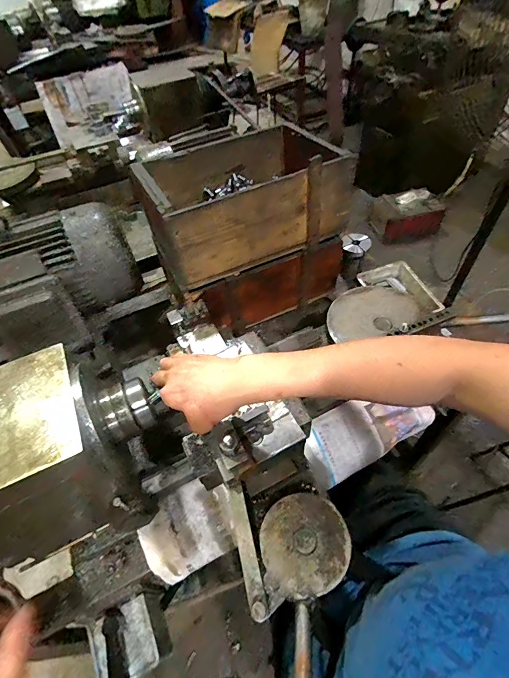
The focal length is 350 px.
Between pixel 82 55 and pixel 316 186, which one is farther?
pixel 82 55

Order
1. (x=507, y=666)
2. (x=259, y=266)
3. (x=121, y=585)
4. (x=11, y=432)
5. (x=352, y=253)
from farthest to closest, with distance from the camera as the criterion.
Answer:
(x=352, y=253) > (x=259, y=266) > (x=121, y=585) > (x=11, y=432) > (x=507, y=666)

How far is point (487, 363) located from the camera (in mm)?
303

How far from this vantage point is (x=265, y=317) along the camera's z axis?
81.1 cm

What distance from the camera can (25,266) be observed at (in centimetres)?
59.0

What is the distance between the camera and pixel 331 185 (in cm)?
62.4

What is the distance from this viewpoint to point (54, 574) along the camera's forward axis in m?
0.551

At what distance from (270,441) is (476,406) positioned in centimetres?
22.9

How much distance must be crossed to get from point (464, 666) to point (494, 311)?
75.98 inches

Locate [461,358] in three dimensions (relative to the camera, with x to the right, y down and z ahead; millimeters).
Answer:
(186, 17, 318)

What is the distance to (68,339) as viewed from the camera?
61.2 cm

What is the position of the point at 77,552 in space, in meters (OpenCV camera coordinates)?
(-0.273, 0.329, 0.546)

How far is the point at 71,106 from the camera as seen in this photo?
7.465 feet

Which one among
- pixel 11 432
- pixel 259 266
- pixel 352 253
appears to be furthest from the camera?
pixel 352 253

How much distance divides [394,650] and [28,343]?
618 millimetres

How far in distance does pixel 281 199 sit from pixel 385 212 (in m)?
1.734

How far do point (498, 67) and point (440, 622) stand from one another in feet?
7.384

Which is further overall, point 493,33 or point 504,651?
point 493,33

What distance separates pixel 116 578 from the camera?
1.782 ft

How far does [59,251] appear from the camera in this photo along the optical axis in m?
0.596

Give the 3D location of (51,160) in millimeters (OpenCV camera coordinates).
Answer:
(-648, -570, 1132)

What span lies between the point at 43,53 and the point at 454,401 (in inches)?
110.55

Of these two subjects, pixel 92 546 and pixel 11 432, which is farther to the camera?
pixel 92 546
